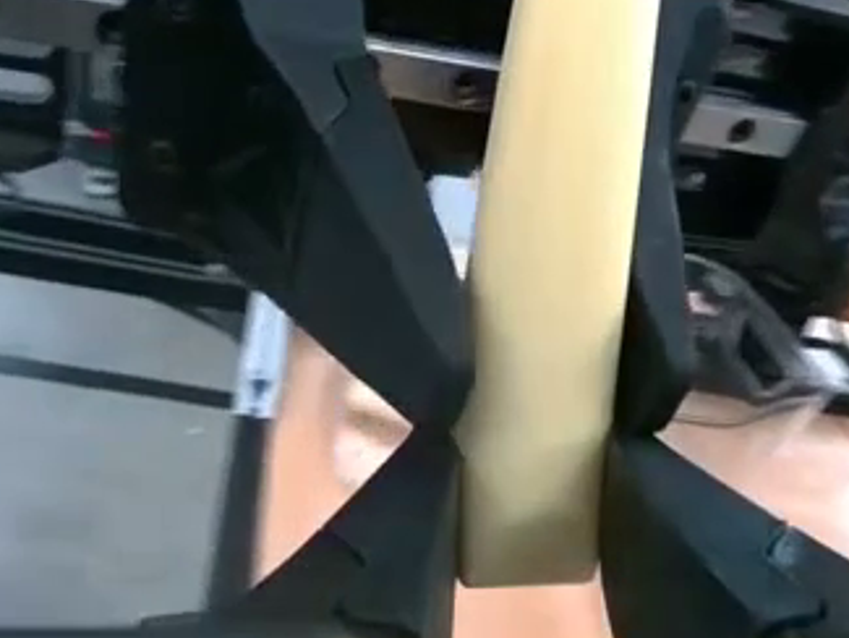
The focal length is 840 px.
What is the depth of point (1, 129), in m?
0.148
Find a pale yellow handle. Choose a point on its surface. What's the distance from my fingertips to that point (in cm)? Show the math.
Where the fingertips would meet: at (522, 452), depth ~ 10.9 cm
Pale yellow handle: at (570, 147), depth ~ 9.7 cm
Ahead = object depth - fingertip depth = 9.7 - 10.9 = -1.2 cm
Right of the fingertips ~ 0.4 cm
Down from the fingertips ~ -3.7 cm
Straight-line distance = sqrt(ahead**2 + right**2 + down**2) = sqrt((-1.2)**2 + 0.4**2 + (-3.7)**2) = 3.9 cm
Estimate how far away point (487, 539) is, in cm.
9.5
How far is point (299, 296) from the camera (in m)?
0.114
